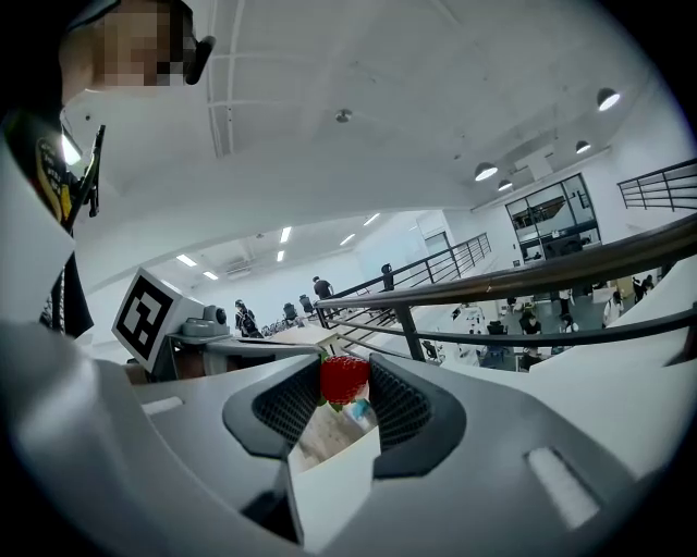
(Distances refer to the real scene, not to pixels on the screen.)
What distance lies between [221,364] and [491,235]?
799.2 centimetres

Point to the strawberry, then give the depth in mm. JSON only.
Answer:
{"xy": [343, 378], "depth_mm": 95}

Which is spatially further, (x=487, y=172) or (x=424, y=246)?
(x=424, y=246)

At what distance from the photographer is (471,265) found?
14.865ft

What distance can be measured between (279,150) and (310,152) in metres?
0.516

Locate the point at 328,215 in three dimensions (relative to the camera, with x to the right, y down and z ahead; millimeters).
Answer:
(-291, -905, 2381)

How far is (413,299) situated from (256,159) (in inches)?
107.39

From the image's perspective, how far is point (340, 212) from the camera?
247.3 cm

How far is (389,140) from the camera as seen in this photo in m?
2.785

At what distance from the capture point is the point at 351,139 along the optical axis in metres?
2.604

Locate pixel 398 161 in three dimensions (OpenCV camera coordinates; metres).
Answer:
(1.144, -2.605, 3.210)

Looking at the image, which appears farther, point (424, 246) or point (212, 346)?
point (424, 246)

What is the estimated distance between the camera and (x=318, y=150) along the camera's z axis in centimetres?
237.2

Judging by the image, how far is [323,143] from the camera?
242.7 centimetres

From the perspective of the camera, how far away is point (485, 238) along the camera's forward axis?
18.080ft

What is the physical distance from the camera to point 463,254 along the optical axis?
4.610 meters

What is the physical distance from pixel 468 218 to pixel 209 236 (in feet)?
24.914
